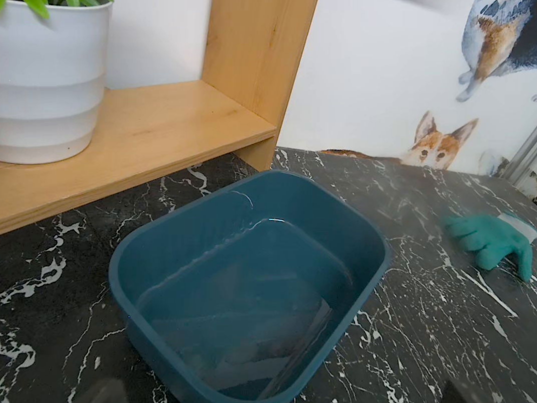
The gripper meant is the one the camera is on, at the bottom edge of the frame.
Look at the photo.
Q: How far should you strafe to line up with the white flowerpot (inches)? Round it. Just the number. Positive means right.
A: -7
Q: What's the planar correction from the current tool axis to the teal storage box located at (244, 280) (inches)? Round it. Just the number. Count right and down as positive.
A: [-2, 5]
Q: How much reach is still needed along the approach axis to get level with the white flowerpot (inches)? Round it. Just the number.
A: 6
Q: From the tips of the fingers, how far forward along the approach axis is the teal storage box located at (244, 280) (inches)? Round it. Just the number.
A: 8
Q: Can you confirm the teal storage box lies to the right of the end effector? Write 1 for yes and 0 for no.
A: 0
